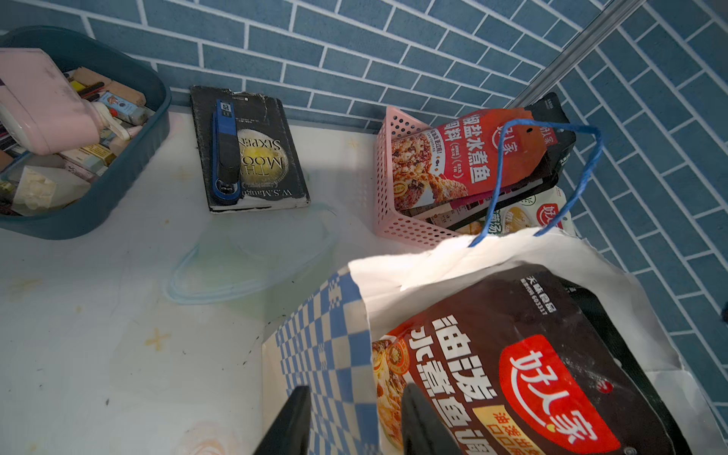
To start with the leftmost of the two items in the image, which should the arm pick up, the black book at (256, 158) or the red-and-brown packet at (446, 158)?
(A) the red-and-brown packet (B) the black book
B
Which way should I push the red-and-brown packet at (446, 158) to get it closer to the black book: left or right, from the camera's view?
(A) left (B) right
A
